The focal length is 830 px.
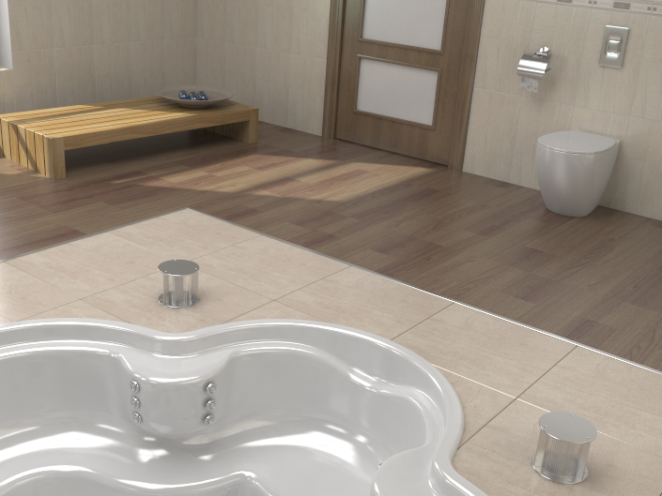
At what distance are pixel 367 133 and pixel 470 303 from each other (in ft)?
7.82

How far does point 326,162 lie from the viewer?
5.00 metres

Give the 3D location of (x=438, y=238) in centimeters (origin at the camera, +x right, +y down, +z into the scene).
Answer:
(50, -4, 390)

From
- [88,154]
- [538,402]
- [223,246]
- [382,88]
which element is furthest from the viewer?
[382,88]

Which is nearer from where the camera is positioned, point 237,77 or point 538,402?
point 538,402

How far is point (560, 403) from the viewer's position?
8.45 ft

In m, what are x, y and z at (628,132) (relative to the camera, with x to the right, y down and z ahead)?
(1.55, -0.60, 4.37)

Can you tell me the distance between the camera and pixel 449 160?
5.05m

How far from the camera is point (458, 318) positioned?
3099 millimetres

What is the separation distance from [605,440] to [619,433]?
0.07 m

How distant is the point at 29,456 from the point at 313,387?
0.99m

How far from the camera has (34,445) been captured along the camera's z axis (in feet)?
9.20

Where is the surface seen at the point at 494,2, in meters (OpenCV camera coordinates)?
(0.90, -1.36, 4.64)

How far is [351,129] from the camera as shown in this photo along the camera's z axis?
17.9ft

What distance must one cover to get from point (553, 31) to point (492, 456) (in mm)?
2885

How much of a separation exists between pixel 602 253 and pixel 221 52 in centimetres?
327

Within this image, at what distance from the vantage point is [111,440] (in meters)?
2.85

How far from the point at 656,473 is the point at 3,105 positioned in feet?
13.9

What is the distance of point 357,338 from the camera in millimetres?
2878

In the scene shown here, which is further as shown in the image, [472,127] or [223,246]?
[472,127]

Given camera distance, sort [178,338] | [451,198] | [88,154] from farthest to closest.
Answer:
1. [88,154]
2. [451,198]
3. [178,338]

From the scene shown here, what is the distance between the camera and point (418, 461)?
2322 millimetres

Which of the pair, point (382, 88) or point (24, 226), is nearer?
point (24, 226)
